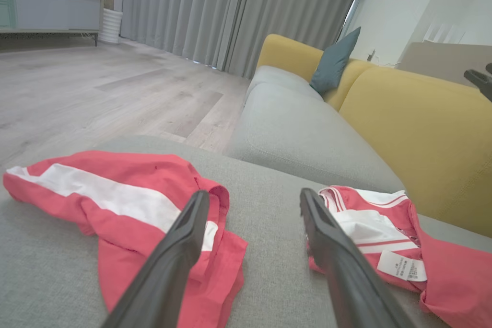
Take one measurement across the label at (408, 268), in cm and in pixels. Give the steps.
True size: about 5.8 cm
Edges: (379, 260), (425, 274)
Size in the image = sqrt((425 - 379)^2 + (274 - 260)^2) = 48 px
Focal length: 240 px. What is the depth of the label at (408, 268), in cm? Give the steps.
Depth = focal length * true size / size in the image = 240 * 5.8 / 48 = 29.0 cm
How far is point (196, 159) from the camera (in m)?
0.425
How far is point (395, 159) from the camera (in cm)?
88.0
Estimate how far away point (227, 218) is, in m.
0.302
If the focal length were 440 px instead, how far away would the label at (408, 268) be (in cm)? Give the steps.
Depth = focal length * true size / size in the image = 440 * 5.8 / 48 = 53.2 cm
